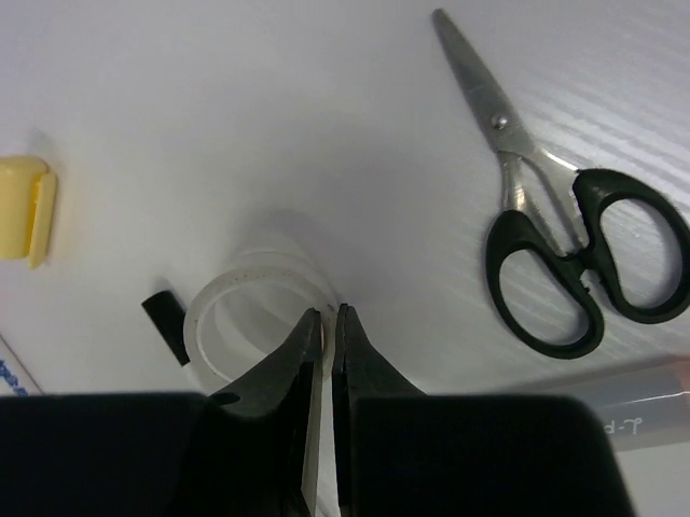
From the camera's viewpoint, is the surface at (86, 236) closer in than the surface at (378, 166)? True or false?

False.

Using depth, how far is the surface at (311, 247) from the surface at (99, 275)? Reply in plain English.

Straight-line distance, the surface at (311, 247) to the surface at (99, 275): 95 mm.

Would the surface at (178, 172) be more than 330 mm from the camera in this shot? True or false?

False.

Distance of the surface at (279, 201) from the lens? Reply in plain English.

The surface at (279, 201) has a depth from the camera of 153 mm.

